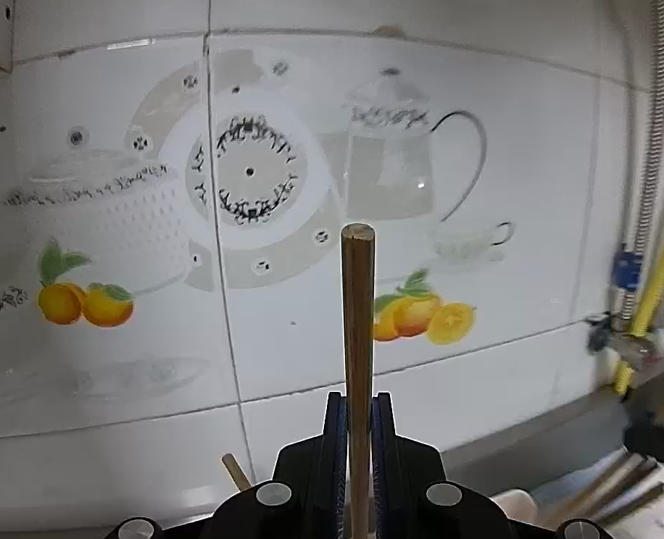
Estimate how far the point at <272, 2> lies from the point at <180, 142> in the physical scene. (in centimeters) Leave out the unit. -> 10
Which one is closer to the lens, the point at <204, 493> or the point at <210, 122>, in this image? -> point at <210, 122>
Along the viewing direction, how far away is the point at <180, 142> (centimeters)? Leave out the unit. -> 25
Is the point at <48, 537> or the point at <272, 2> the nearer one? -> point at <272, 2>
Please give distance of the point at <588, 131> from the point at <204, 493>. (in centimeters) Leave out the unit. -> 46
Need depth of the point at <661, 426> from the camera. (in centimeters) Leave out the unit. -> 16
